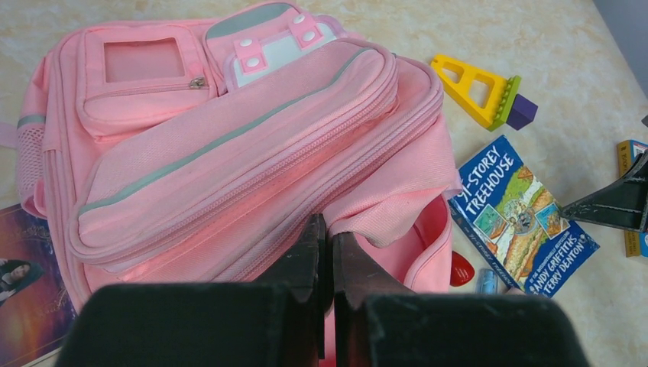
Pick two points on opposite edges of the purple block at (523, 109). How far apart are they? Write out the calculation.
Actual size ≈ 4.7 cm
Edge pixels: (516, 129), (527, 99)
Size in the image = √((527 - 516)² + (129 - 99)²) = 32 px
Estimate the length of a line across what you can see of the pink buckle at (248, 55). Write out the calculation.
Actual size ≈ 2.3 cm
Edge pixels: (238, 59), (261, 50)
Size in the image = √((261 - 238)² + (59 - 50)²) = 25 px
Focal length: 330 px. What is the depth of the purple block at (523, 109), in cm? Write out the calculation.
Distance = focal length × actual size / size in the image = 330 × 4.7 / 32 = 48.5 cm
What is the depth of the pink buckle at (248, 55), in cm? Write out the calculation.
Distance = focal length × actual size / size in the image = 330 × 2.3 / 25 = 30.4 cm
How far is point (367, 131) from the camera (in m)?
0.159
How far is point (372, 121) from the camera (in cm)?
15.9
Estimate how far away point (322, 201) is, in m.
0.146
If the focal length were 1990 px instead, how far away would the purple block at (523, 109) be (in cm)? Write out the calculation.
Distance = focal length × actual size / size in the image = 1990 × 4.7 / 32 = 292.3 cm
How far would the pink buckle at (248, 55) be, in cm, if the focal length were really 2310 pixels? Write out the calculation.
Distance = focal length × actual size / size in the image = 2310 × 2.3 / 25 = 212.5 cm
